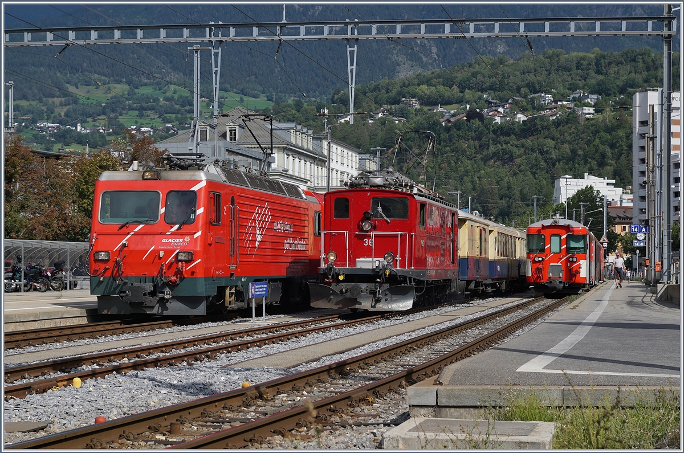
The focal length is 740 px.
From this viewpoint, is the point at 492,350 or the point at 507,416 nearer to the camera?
the point at 507,416

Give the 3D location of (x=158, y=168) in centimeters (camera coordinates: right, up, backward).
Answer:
(-428, 134, -1720)

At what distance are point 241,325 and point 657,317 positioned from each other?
35.8ft

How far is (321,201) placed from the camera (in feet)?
83.7

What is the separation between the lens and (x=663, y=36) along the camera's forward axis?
75.3 feet

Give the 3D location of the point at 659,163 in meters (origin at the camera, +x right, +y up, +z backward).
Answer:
(15.40, 3.07, -35.91)

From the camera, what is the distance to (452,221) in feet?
79.7

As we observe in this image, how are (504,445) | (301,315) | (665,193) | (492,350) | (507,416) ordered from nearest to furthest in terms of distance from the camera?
1. (504,445)
2. (507,416)
3. (492,350)
4. (301,315)
5. (665,193)

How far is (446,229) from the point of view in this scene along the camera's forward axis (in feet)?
75.8

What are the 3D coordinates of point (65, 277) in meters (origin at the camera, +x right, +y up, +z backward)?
(-11.21, -2.05, -29.95)

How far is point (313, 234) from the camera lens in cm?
2441

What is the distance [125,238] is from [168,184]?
1.54m

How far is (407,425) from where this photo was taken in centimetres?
646

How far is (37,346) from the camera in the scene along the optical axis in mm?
13664

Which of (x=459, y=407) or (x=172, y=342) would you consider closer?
(x=459, y=407)

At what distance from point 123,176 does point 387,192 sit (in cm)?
685

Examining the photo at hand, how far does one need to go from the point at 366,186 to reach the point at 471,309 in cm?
629

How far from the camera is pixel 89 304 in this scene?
20.8 m

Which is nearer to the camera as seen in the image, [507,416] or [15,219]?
[507,416]

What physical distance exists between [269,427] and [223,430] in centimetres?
49

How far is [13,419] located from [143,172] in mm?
9896

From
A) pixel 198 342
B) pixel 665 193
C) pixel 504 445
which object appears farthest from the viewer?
pixel 665 193

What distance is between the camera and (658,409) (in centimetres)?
689
